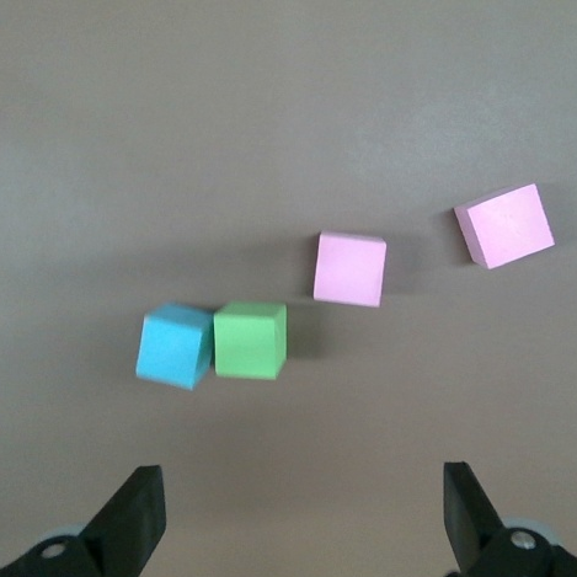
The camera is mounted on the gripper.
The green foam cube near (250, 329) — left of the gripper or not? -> Yep.
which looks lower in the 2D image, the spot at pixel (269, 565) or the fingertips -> The spot at pixel (269, 565).
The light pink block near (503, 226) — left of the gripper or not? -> Nope.
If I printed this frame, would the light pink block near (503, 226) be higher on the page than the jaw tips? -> Yep.
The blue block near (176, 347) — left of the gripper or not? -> Yep.
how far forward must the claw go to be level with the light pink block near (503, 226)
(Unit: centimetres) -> 27.2 cm.
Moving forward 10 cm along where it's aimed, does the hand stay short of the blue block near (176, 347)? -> Yep.
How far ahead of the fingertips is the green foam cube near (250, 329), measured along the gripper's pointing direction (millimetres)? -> 288 mm.
